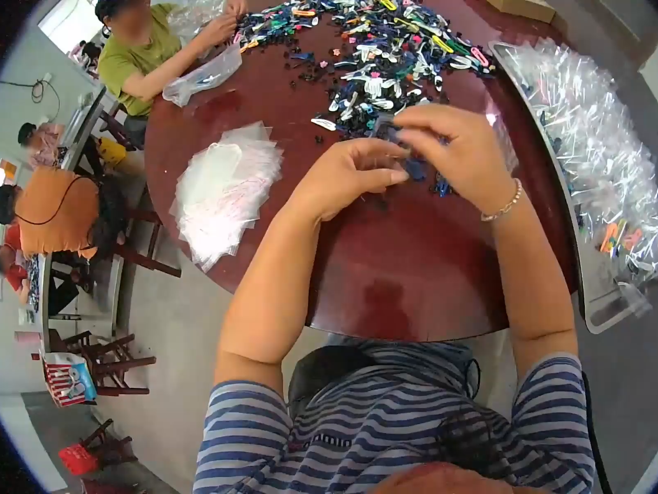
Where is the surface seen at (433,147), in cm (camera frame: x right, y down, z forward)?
(9.2, -8.9, 20.0)

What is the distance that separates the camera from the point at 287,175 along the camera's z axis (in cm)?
37.1

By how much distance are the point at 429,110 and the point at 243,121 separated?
366mm

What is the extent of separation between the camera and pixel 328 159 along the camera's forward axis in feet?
0.863

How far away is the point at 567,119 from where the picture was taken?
26.2 cm

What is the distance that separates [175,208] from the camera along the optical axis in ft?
1.293

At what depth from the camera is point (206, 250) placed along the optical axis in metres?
0.364

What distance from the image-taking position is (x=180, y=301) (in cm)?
119.8

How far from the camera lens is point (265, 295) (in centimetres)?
27.7

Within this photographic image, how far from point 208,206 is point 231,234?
68 millimetres

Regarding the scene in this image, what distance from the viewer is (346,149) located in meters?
0.262

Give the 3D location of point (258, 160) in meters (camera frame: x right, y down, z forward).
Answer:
(-0.115, -0.139, 0.382)

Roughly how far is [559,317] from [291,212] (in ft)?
1.115

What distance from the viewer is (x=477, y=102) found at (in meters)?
0.397

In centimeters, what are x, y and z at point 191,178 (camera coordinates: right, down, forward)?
(-24.6, -12.1, 39.1)
